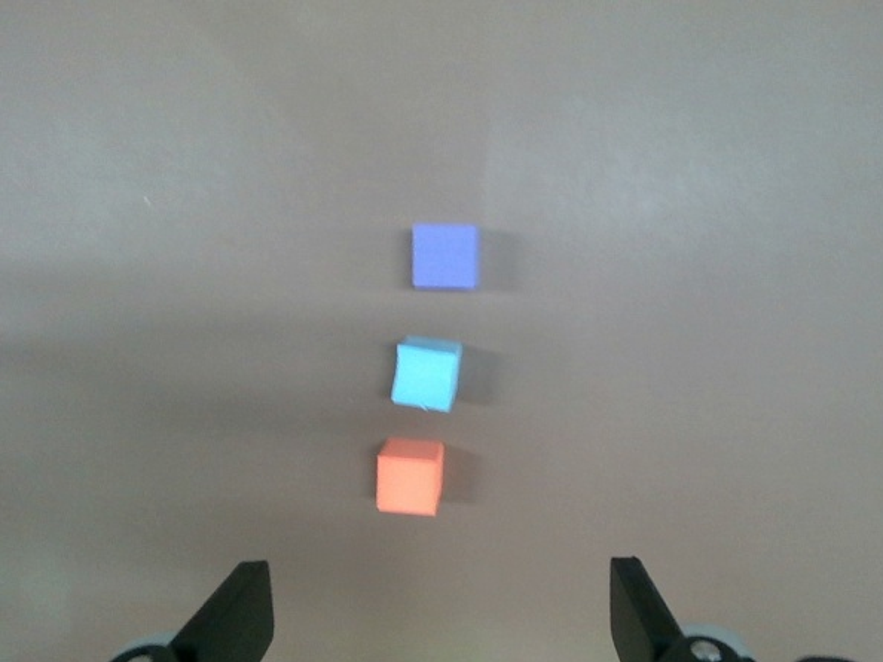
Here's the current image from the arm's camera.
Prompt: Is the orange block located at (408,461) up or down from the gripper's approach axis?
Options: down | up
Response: down

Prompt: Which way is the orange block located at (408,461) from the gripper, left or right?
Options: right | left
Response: left

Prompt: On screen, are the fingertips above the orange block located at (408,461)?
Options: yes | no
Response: no

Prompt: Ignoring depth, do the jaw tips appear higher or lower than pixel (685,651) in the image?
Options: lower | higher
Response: higher

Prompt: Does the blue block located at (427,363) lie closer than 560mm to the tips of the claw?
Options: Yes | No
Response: Yes

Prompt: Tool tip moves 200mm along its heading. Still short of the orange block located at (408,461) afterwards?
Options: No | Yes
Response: Yes

